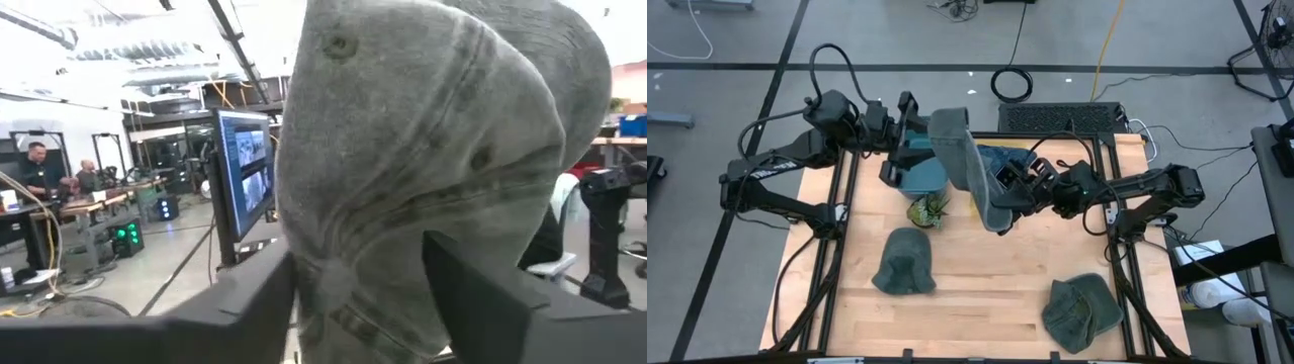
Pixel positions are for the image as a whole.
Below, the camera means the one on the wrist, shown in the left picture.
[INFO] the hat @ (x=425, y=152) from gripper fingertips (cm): 3.9
